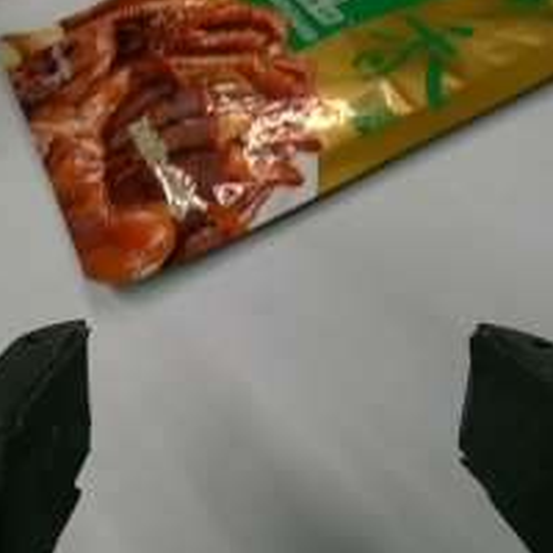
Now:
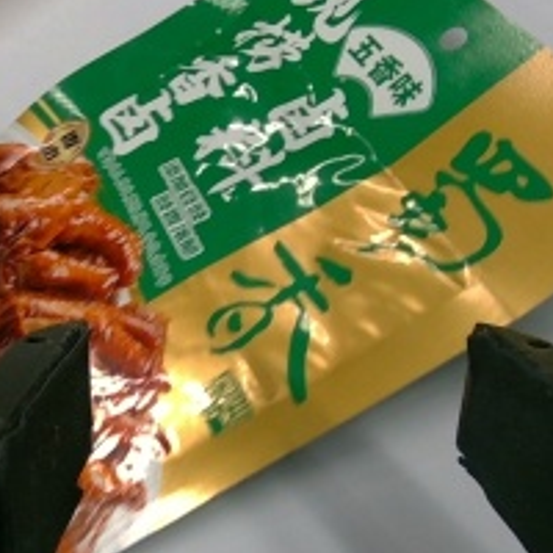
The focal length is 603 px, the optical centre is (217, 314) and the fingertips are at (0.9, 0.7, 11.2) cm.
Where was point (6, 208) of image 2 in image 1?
[154, 7]
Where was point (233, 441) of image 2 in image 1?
[379, 138]
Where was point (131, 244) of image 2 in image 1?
[276, 18]
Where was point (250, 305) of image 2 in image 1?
[388, 51]
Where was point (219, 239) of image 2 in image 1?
[357, 8]
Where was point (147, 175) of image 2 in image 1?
out of view
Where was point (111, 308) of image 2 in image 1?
[263, 56]
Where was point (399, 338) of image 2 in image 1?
[521, 64]
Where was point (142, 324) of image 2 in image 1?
[293, 65]
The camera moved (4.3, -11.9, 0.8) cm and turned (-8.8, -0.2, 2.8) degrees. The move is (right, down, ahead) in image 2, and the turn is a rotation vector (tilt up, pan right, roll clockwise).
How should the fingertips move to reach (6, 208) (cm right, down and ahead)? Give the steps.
Match in image 1: (154, 7)
Lens distortion: small
Without the rotation = (154, 7) rotated by (8.8, 0.2, -2.8) degrees = (131, -116)
Parallax in y = -116 - 208 = -324 px
Pixels from centre = -116 - 314 = -430 px
Depth = (focal length * move down - pixels from centre * move ahead) / parallax = (603 * (-11.9) - (-430) * 0.8) / (-324) = (-7175.7 - (-344)) / (-324) = -6831.7 / (-324) = 21.1 cm
Right of the camera = (x - centre x) * depth / focal length = (6 - 217) * 21.1 / 603 = -7.4 cm
Down from the camera = (y - centre y) * depth / focal length = (208 - 314) * 21.1 / 603 = -3.7 cm
From the fingertips = (right, down, depth) - fingertips = (-7.4, -3.7, 21.1) - (0.9, 0.7, 11.2) = (-8.3, -4.4, 9.9) cm
Between the fingers? no
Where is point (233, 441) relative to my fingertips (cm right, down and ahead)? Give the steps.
Match in image 1: (379, 138)
Lens distortion: small
Without the rotation = (379, 138) rotated by (8.8, 0.2, -2.8) degrees = (380, 23)
Parallax in y = 23 - 441 = -418 px
Pixels from centre = 23 - 314 = -291 px
Depth = (focal length * move down - pixels from centre * move ahead) / parallax = (603 * (-11.9) - (-291) * 0.8) / (-418) = (-7175.7 - (-232.8)) / (-418) = -6942.9 / (-418) = 16.6 cm
Right of the camera = (x - centre x) * depth / focal length = (233 - 217) * 16.6 / 603 = 0.4 cm
Down from the camera = (y - centre y) * depth / focal length = (441 - 314) * 16.6 / 603 = 3.5 cm
From the fingertips = (right, down, depth) - fingertips = (0.4, 3.5, 16.6) - (0.9, 0.7, 11.2) = (-0.5, 2.8, 5.4) cm
Between the fingers? no
